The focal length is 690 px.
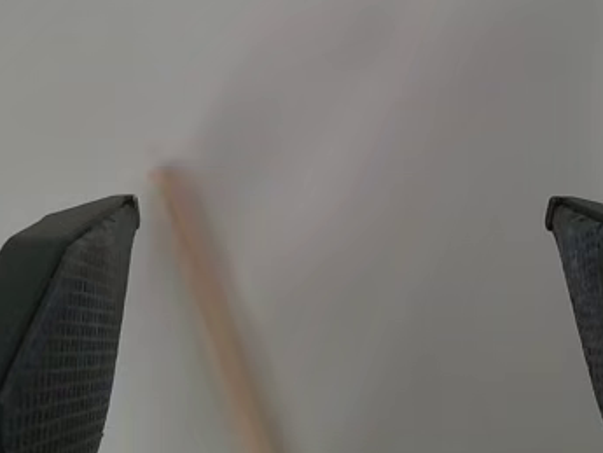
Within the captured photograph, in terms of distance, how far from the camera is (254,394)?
14.2cm

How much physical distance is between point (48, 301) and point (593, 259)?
0.068 meters

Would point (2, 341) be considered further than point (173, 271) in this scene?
No

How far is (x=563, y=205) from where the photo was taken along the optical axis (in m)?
0.107

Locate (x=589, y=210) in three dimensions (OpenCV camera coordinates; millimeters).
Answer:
(39, -2, 95)

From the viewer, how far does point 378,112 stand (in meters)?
0.153

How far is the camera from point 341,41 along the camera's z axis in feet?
0.501

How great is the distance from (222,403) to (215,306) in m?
0.019

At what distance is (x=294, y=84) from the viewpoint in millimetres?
149

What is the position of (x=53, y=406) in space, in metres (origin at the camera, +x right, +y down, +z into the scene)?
(-0.024, 0.018, 0.069)

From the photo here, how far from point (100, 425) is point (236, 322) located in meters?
0.059

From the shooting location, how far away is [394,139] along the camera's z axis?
0.502 ft

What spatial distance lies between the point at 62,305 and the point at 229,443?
7.7 cm

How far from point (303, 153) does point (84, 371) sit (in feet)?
0.267

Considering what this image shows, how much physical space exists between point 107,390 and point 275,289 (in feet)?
0.196

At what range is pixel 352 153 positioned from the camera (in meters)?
0.151

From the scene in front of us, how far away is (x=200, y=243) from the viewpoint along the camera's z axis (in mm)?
143

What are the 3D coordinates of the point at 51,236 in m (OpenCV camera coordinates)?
(-0.028, 0.001, 0.077)

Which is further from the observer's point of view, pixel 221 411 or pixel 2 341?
pixel 221 411

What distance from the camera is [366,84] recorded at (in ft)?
0.502
